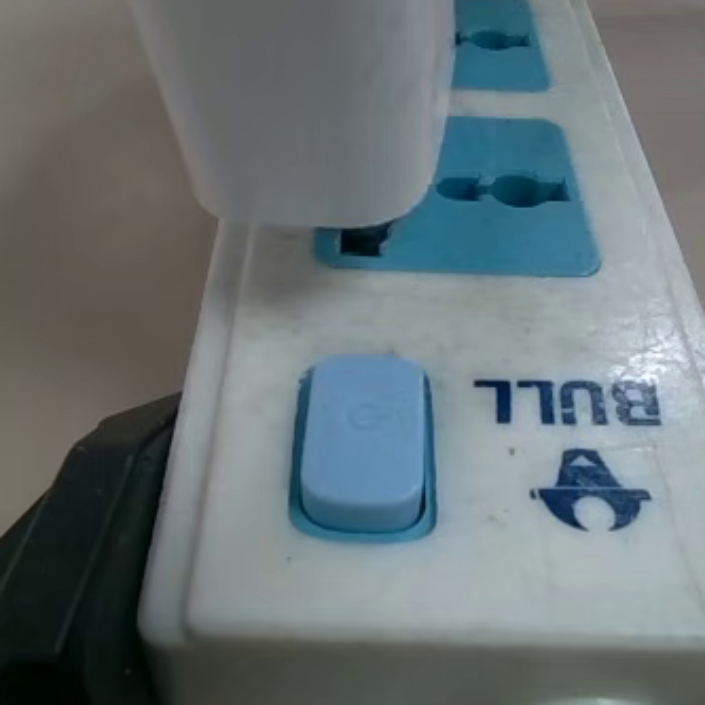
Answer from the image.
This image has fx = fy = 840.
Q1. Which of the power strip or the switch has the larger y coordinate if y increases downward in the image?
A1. the power strip

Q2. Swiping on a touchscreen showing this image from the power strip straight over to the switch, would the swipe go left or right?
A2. left

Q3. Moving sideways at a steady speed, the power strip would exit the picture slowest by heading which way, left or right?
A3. left

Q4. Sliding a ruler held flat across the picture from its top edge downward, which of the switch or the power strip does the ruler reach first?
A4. the switch

